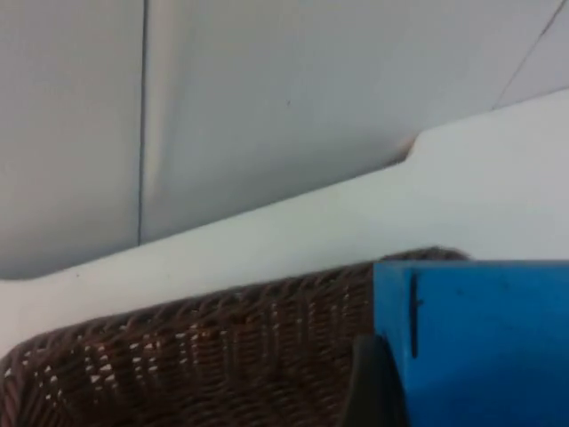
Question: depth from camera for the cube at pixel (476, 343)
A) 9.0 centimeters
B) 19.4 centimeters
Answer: A

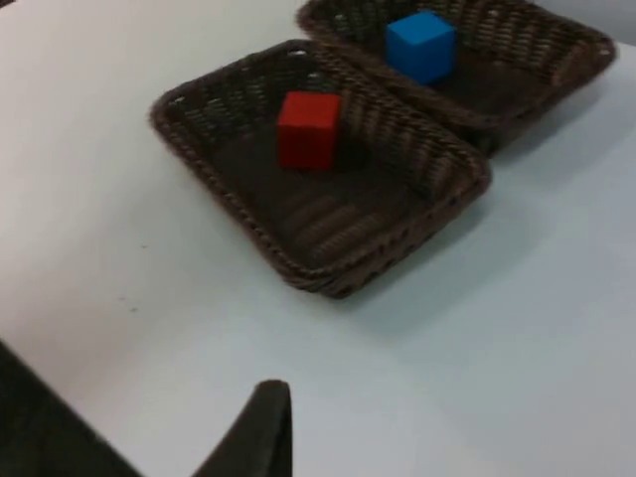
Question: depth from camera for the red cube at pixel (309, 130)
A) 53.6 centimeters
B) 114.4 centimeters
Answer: A

